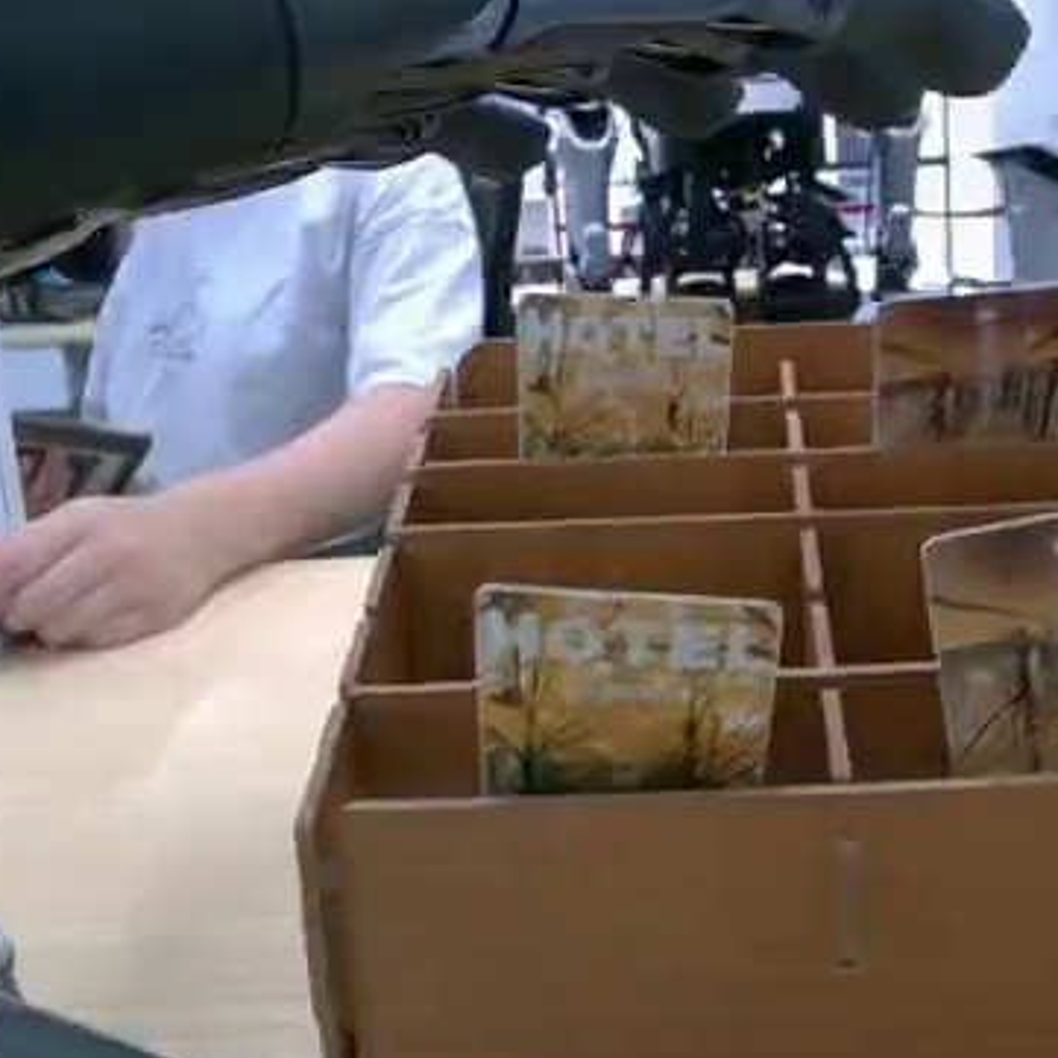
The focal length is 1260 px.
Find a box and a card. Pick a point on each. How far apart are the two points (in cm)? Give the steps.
Box: pixel (877, 939), depth: about 24.2 cm
Card: pixel (625, 675), depth: about 23.5 cm
Gap in the image plane: about 7.1 cm
Depth gap = 24.2 - 23.5 = 0.7 cm
Total distance = sqrt(gap in the image plane^2 + depth gap^2) = sqrt(7.1^2 + 0.7^2) = 7.1 cm
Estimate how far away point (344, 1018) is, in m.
0.24
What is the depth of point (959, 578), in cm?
24.4
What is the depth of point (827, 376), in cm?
37.6
